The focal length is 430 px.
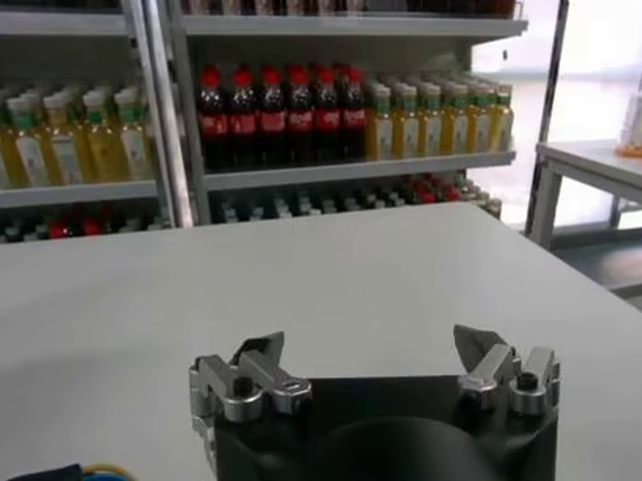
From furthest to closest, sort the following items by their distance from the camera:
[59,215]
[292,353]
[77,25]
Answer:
[59,215] > [77,25] > [292,353]

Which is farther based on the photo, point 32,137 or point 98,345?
point 32,137

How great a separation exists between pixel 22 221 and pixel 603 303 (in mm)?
1414

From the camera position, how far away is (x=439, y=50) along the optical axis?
57.26 inches

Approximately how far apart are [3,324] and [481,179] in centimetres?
181.3

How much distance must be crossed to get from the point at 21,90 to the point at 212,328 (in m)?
1.108

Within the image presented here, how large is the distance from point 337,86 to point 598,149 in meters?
0.674

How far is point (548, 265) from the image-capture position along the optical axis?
0.469 m

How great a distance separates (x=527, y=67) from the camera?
5.647 feet

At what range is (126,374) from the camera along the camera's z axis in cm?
33.9

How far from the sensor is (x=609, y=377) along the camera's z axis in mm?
305

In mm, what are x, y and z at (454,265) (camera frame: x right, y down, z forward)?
(153, 29, 479)

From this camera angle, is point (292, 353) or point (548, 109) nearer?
point (292, 353)

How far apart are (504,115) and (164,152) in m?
0.912

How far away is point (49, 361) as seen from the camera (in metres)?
0.359

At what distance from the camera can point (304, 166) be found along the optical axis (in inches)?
44.63

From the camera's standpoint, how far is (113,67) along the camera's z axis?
51.47 inches

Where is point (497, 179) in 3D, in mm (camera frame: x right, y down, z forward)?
(805, -277, 1883)

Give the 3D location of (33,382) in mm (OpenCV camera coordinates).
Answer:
(-213, 106, 337)

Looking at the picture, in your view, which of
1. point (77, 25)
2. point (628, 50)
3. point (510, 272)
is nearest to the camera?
point (510, 272)

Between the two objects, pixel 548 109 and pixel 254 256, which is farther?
pixel 548 109

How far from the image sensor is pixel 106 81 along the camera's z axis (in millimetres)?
1309

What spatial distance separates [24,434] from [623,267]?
7.935ft
